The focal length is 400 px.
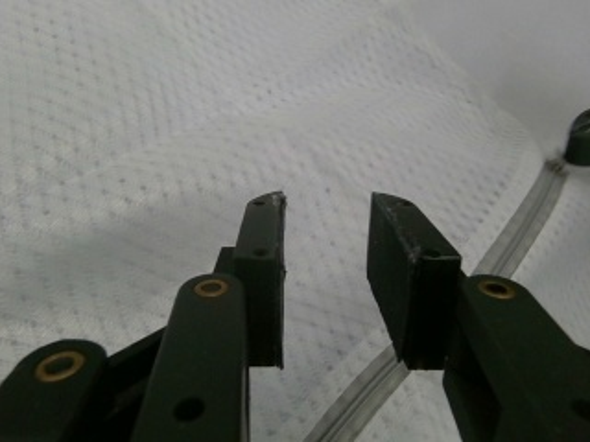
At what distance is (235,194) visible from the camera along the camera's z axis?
15.6 centimetres

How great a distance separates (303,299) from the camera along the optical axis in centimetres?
14.9

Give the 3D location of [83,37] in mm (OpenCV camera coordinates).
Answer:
(-85, -74, 158)

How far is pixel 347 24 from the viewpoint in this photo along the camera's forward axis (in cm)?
22.3

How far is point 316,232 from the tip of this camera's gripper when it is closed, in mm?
51

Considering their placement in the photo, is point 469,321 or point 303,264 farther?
point 303,264

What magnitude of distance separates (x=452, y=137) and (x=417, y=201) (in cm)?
5.3

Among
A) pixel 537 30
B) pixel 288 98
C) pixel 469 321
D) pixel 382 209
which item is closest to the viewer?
pixel 469 321

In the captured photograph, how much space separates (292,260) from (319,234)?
0.02 meters

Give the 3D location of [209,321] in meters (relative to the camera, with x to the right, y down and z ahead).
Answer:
(-0.013, 0.016, 0.063)

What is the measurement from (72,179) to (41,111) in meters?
0.03

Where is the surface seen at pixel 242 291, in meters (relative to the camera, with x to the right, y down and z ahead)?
(-0.009, 0.013, 0.071)

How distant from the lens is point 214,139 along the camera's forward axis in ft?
0.53

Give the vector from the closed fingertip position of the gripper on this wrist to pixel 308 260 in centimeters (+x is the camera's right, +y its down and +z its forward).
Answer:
(-0.2, 1.3, 4.5)

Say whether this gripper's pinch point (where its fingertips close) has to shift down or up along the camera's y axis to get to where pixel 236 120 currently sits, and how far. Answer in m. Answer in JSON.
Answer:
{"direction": "up", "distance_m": 0.045}

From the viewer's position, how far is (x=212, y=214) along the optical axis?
14.9 centimetres

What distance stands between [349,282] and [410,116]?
0.10 metres

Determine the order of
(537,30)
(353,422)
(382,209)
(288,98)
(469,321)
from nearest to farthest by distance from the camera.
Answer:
(469,321) < (382,209) < (353,422) < (288,98) < (537,30)

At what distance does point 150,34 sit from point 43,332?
127mm

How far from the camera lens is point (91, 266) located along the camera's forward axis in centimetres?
12.7

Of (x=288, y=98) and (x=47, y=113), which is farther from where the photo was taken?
(x=288, y=98)

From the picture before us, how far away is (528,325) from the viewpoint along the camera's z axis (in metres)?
0.06

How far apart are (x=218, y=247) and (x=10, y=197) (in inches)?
2.70

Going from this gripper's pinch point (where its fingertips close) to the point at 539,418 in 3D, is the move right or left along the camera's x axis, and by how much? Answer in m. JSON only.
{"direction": "right", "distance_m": 0.022}

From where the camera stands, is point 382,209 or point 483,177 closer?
point 382,209

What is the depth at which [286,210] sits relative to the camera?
0.16 meters

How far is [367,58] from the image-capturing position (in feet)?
0.72
